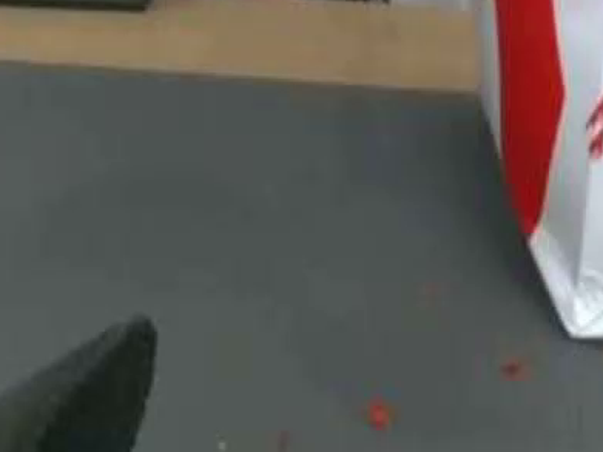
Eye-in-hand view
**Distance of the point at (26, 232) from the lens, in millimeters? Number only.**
417

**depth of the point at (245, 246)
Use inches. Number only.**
16.0

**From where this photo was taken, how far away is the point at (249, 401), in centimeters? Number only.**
30.1

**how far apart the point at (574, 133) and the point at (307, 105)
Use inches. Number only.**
11.8

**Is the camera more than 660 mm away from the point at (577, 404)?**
No.

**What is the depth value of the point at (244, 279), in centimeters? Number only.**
37.8

